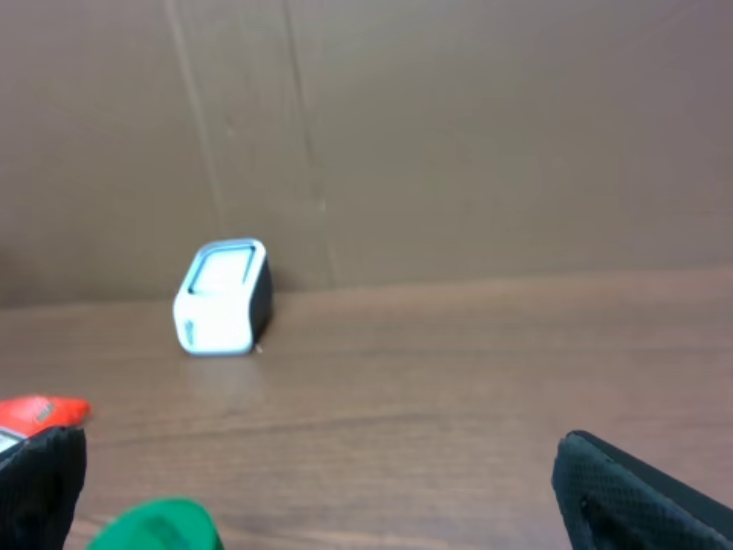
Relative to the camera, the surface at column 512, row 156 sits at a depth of 57 centimetres.
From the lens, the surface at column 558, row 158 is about 56 centimetres away.
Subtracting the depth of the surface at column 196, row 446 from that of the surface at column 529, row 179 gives 17 centimetres.
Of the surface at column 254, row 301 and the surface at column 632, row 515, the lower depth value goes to the surface at column 632, row 515.
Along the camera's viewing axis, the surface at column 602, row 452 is 8 centimetres out.
